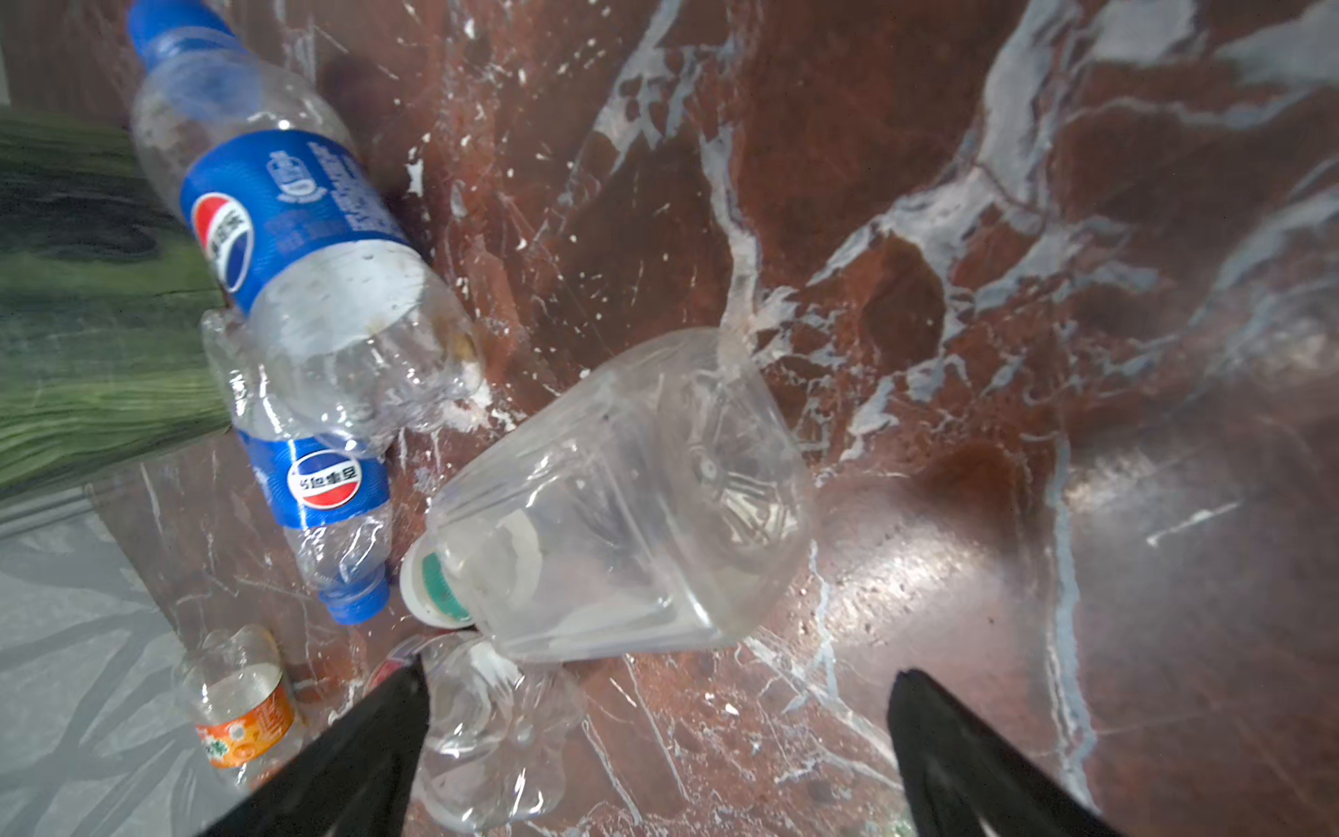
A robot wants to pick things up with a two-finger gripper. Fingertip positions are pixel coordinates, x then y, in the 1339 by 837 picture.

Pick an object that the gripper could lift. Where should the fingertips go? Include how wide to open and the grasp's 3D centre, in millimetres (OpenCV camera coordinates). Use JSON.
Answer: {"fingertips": [[524, 386], [792, 622]], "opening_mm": 89, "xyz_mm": [-1, 17, 121]}

